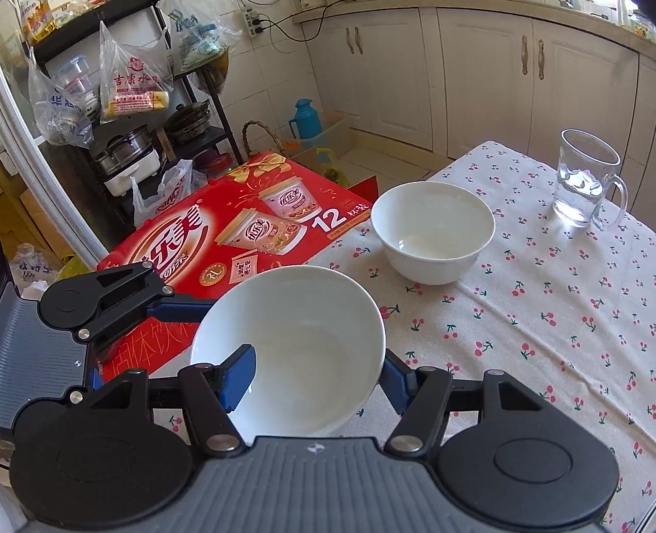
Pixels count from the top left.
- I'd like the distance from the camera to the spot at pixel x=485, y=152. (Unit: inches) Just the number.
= 16.3
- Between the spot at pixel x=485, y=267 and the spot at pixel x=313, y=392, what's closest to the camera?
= spot at pixel x=313, y=392
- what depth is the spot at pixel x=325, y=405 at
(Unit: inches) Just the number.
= 5.7
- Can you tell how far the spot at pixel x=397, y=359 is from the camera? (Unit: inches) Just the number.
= 4.8
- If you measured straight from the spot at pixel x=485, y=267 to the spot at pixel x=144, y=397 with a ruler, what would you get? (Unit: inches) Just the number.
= 11.4
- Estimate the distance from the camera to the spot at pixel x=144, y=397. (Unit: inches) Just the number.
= 2.6
